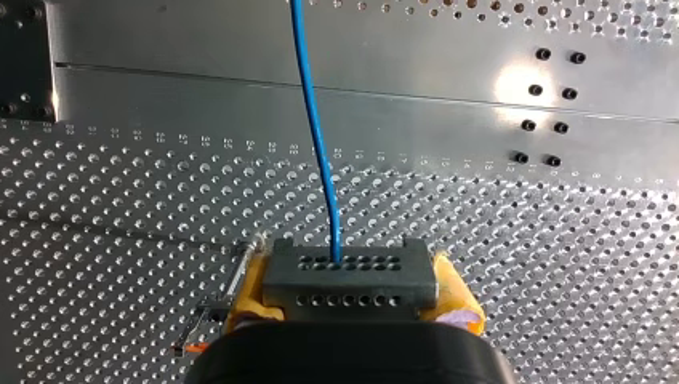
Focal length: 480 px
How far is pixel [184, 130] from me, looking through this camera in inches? 17.0 inches.
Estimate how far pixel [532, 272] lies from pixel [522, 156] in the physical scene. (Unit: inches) 4.8 inches.
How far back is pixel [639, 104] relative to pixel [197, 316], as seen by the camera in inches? 3.2 inches.
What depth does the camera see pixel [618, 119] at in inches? 17.0 inches.
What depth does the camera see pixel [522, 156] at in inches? 17.2 inches.
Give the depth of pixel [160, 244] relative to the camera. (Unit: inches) 18.3 inches.
